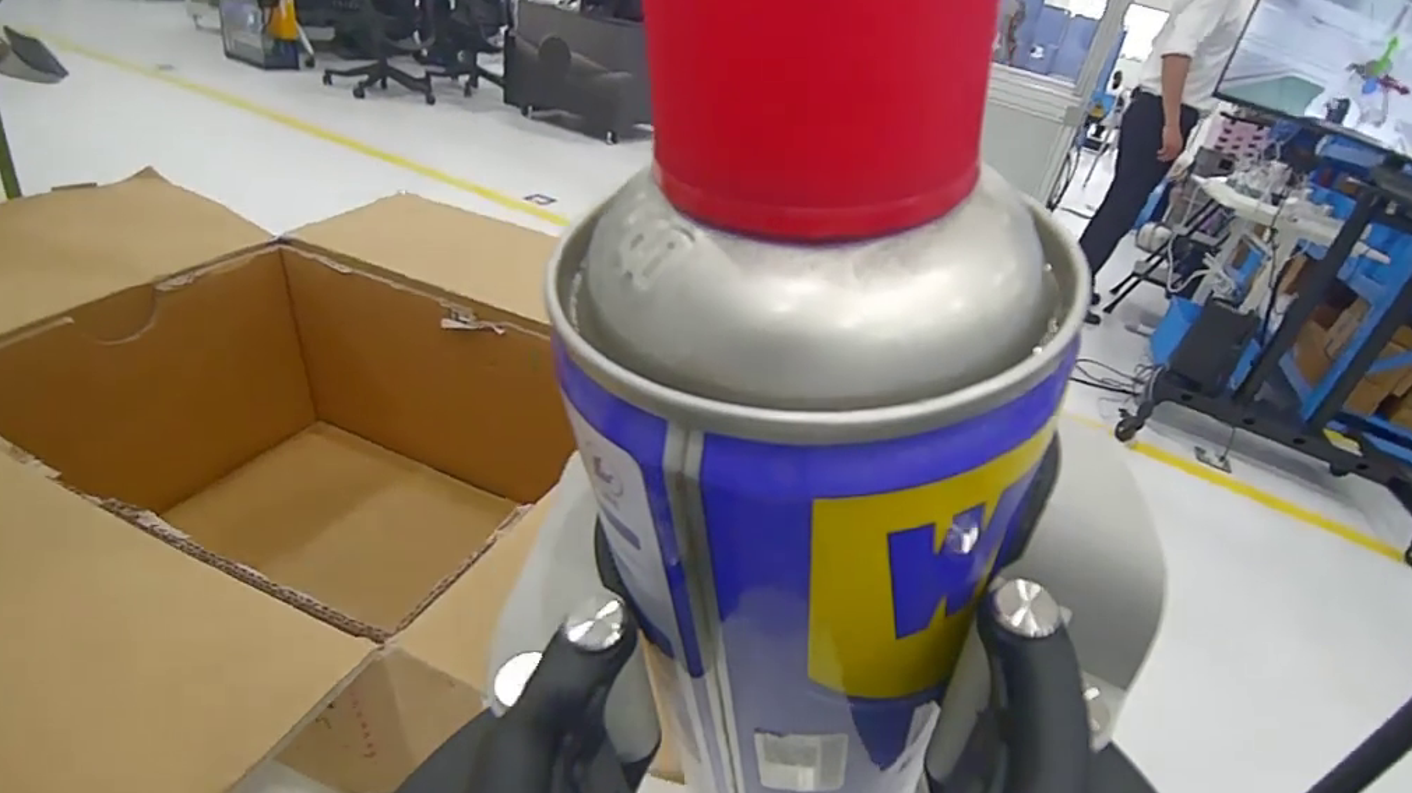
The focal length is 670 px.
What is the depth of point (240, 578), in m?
0.246
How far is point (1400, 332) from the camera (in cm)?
238.4
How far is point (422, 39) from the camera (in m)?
3.718
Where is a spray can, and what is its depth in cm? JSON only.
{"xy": [807, 402], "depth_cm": 6.7}
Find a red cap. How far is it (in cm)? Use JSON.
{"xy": [821, 25], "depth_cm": 5.5}
